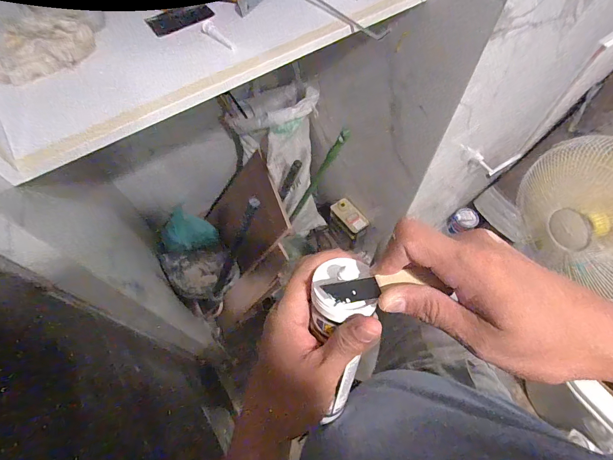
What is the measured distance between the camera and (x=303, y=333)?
0.809 feet

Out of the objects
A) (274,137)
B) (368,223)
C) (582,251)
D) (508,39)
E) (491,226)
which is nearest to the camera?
(508,39)

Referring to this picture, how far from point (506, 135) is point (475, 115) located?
417 millimetres

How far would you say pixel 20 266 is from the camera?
0.461 meters

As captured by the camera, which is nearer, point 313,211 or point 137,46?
point 137,46

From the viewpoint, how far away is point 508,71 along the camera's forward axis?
2.540ft

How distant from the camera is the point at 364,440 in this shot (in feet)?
1.049

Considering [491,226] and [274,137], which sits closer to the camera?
[274,137]

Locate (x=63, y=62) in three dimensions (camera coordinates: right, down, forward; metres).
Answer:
(-0.408, -0.280, 0.565)

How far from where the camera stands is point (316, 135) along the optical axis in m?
1.378

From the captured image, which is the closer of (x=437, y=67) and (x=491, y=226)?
(x=437, y=67)

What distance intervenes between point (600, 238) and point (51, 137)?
3.951 ft

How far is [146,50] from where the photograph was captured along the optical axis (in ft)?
1.971

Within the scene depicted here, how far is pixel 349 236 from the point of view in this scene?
4.929 ft

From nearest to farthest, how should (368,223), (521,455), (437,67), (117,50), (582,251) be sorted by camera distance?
(521,455)
(117,50)
(437,67)
(582,251)
(368,223)

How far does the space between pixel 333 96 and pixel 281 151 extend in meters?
0.273

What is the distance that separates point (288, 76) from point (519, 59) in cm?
79.1

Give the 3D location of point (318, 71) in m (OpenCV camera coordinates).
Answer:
(0.044, -0.555, 1.182)

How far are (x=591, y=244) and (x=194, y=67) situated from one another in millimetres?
1009

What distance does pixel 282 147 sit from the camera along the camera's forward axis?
123.4 centimetres

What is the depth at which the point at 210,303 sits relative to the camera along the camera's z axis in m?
1.290

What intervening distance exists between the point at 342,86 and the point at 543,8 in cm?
64.0

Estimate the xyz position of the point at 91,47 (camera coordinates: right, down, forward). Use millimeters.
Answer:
(-375, -317, 587)
